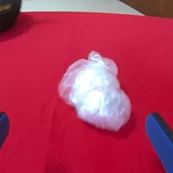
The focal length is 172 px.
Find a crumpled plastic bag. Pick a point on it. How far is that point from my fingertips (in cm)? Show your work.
Where the fingertips would meet: at (75, 110), depth ~ 13.1 cm
Crumpled plastic bag: at (95, 93), depth ~ 16.3 cm
Forward = object depth - fingertip depth = 16.3 - 13.1 = 3.2 cm
Right of the fingertips ~ 1.9 cm
Down from the fingertips ~ -0.8 cm
Straight-line distance = sqrt(forward**2 + right**2 + down**2) = sqrt(3.2**2 + 1.9**2 + (-0.8)**2) = 3.8 cm
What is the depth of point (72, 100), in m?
0.171
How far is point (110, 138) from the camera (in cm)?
16.7
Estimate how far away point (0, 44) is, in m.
0.314
